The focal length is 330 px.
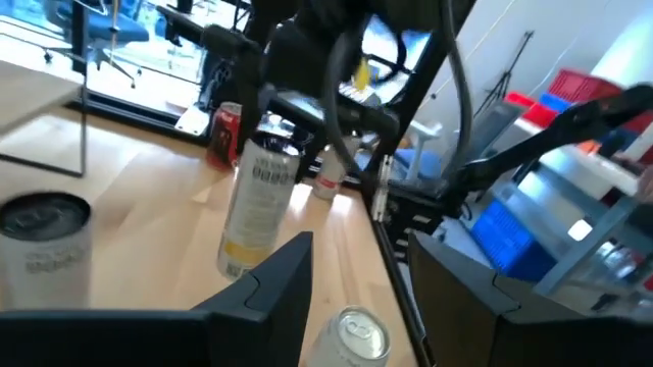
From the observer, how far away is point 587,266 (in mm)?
2078

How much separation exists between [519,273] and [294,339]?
2.75 metres

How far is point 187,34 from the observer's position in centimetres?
100.2

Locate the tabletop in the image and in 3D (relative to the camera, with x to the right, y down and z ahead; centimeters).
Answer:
(154, 194), at (-27.9, 1.1, 52.4)

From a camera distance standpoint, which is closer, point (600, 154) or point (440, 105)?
point (600, 154)

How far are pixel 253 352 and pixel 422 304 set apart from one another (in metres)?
0.06

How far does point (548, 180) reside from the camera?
8.160 ft

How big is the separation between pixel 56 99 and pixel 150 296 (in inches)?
9.94

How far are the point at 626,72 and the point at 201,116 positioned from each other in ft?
10.57

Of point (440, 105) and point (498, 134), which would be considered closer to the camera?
point (498, 134)

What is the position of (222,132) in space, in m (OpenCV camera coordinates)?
(-0.196, -0.102, 0.606)

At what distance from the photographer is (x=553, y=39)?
10.041ft

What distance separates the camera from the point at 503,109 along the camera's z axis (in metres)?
2.01

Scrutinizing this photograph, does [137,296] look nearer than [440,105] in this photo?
Yes

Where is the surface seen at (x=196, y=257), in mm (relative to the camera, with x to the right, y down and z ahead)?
(-183, 96, 452)

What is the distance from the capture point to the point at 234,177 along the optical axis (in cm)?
64.6

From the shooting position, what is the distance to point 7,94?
1.146 feet

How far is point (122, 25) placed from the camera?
2.24m
